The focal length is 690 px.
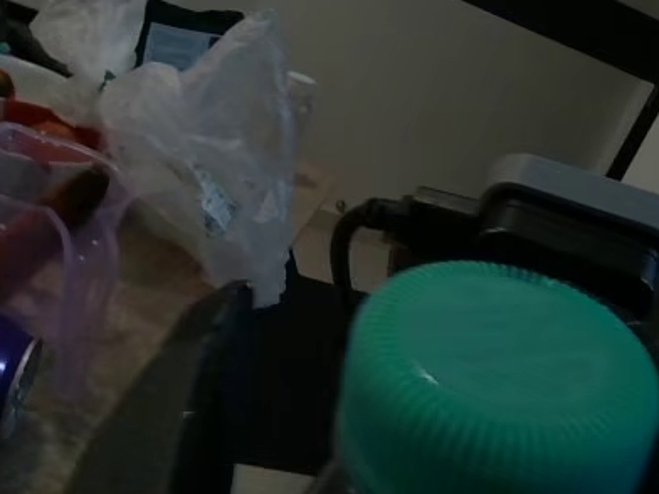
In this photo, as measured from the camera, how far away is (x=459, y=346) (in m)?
0.07

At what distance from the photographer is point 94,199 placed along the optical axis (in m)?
0.38

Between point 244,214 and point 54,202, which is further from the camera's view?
point 244,214

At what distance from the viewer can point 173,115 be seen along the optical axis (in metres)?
0.50

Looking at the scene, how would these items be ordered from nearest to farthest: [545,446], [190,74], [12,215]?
[545,446] < [12,215] < [190,74]

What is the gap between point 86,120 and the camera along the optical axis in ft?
1.98

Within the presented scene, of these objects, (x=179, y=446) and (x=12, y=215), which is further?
(x=12, y=215)

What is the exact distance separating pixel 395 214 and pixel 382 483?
11.4cm

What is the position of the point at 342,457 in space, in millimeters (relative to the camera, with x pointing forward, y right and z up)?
(81, 1, -25)

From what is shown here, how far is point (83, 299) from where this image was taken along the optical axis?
0.37 m

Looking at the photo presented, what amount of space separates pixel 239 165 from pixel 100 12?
23.1 cm

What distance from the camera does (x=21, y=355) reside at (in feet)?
1.10

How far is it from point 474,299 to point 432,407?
0.02 meters

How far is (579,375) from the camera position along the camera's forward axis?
7.0 centimetres

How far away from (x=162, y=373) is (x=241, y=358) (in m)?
0.01

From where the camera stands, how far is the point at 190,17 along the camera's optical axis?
2.251 ft

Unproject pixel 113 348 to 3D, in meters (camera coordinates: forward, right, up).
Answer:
(0.459, -0.142, -0.067)

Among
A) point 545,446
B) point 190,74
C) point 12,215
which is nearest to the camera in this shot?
point 545,446

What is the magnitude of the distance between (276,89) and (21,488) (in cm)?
34.5

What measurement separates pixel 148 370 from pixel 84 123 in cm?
56.8

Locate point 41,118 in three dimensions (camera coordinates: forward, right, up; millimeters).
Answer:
(612, -256, 115)

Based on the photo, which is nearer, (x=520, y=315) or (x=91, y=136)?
(x=520, y=315)

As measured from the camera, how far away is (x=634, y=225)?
6.05 inches
